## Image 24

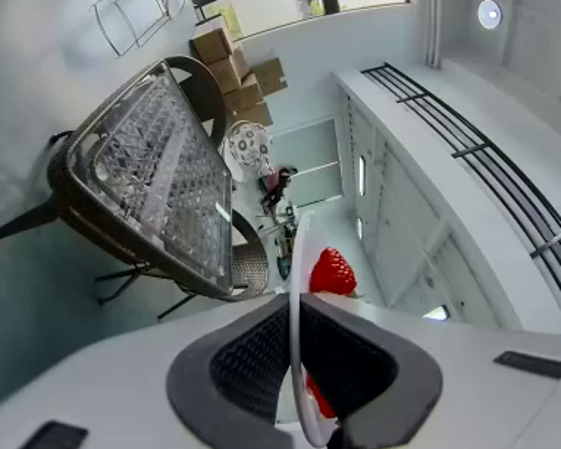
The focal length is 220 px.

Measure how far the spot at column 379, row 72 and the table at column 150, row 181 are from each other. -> 15.7 ft.
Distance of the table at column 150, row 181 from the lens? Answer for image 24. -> 1.5 ft.
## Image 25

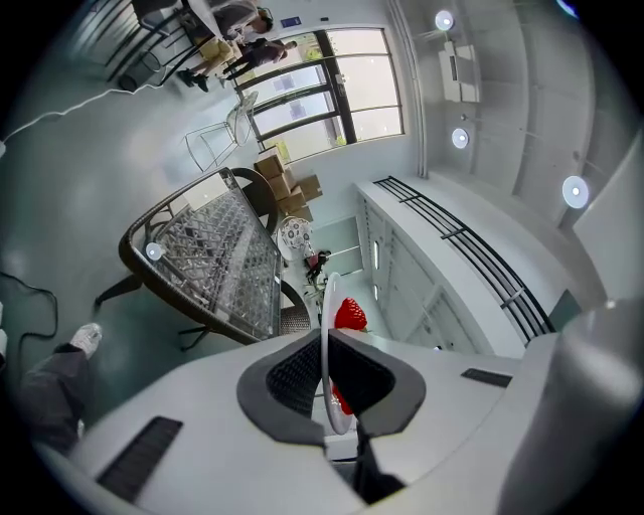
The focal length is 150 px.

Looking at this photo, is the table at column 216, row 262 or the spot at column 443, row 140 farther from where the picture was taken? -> The spot at column 443, row 140.
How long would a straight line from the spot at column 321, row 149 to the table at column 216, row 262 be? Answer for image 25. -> 14.4 ft.
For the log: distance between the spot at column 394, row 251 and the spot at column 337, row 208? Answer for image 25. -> 7.2 ft.
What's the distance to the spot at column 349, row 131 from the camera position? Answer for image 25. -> 11.0 ft.
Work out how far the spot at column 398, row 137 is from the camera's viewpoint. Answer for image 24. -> 7.8 ft.
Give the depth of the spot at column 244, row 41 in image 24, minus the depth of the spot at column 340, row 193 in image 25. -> -4.3 ft.
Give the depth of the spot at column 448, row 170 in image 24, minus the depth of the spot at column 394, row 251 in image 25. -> -5.3 ft.
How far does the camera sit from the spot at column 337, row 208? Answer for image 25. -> 15.3 ft.
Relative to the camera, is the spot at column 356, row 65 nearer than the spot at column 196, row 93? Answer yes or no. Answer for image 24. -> No.
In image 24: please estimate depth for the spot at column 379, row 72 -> 11.6 ft.
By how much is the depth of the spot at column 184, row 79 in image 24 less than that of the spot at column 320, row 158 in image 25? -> 8.6 ft.
